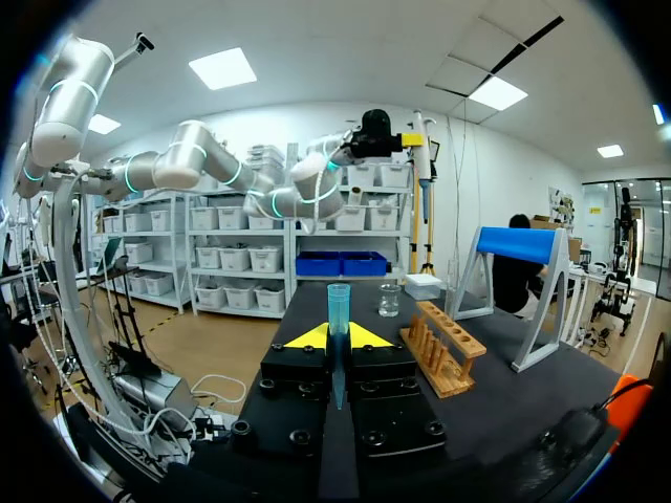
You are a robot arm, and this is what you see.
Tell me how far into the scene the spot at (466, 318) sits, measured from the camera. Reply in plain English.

Around 55 centimetres.

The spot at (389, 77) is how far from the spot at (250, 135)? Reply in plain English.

Looks like 183 centimetres.

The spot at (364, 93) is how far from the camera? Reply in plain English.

Roughly 223 centimetres.

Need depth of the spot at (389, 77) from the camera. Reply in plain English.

Depth: 184 centimetres.

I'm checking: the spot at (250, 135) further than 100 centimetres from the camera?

yes

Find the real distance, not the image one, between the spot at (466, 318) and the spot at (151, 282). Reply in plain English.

approx 318 centimetres

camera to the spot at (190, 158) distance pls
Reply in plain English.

About 45 centimetres.

